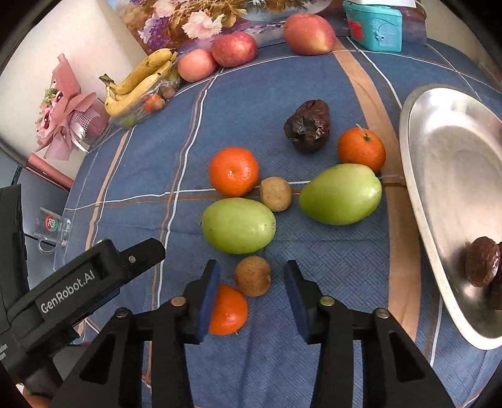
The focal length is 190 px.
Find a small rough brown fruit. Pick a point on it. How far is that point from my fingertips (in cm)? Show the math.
Where the fingertips would meet: at (252, 268), depth ≈ 12.9 cm
Small rough brown fruit: at (253, 275), depth ≈ 11.3 cm
Forward = object depth - fingertip depth = 11.3 - 12.9 = -1.6 cm
Right of the fingertips ≈ 0.0 cm
Down from the fingertips ≈ 0.0 cm
Total distance = √(forward² + right² + down²) = √((-1.6)² + 0.0² + 0.0²) = 1.6 cm
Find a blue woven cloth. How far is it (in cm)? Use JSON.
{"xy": [348, 269], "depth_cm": 10.9}
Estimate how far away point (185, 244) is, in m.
0.166
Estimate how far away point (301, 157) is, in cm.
14.8
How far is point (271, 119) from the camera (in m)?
0.173
